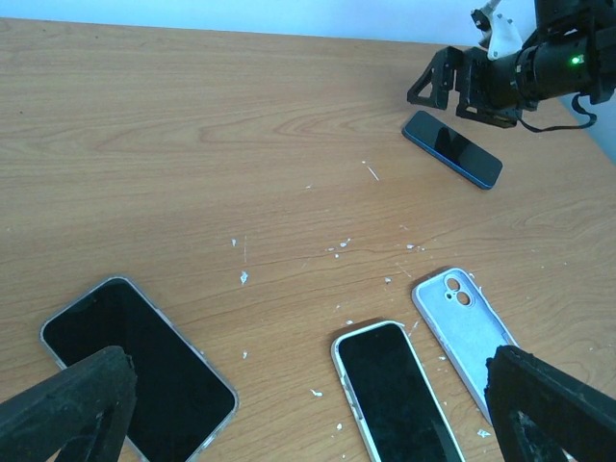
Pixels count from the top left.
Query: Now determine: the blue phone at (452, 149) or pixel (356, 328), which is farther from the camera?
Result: the blue phone at (452, 149)
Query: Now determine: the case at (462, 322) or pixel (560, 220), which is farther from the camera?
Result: pixel (560, 220)
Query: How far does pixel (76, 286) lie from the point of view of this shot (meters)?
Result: ~0.309 m
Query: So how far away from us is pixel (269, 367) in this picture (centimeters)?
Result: ~31.9 cm
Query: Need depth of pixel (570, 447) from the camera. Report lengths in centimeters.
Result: ~6.5 cm
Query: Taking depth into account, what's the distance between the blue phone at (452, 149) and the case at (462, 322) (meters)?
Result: ~0.254 m
